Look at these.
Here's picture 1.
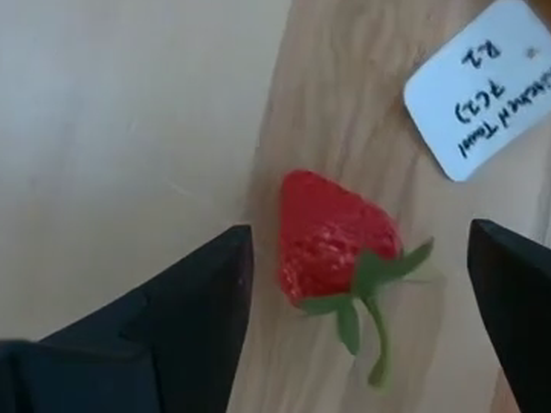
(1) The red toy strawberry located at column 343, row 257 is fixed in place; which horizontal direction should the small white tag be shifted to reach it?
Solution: left
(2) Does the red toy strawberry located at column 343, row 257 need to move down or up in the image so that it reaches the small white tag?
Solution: up
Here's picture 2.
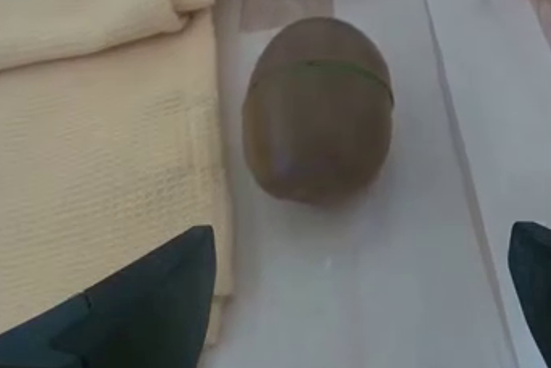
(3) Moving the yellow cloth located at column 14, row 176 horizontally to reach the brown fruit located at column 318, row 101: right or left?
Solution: right
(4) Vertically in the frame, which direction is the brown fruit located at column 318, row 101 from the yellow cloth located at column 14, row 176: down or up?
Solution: up
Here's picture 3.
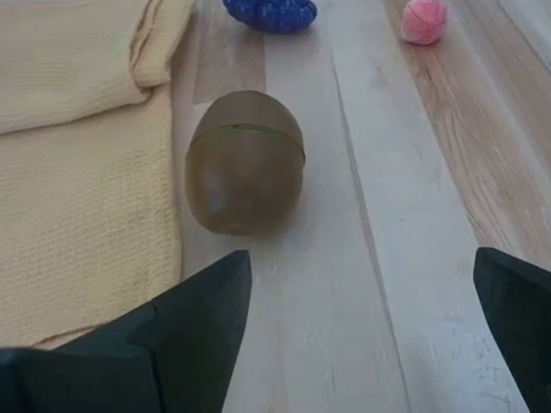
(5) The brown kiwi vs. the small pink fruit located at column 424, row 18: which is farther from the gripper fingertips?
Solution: small pink fruit
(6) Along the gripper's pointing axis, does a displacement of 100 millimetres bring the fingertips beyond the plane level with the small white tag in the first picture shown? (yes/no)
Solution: Yes.
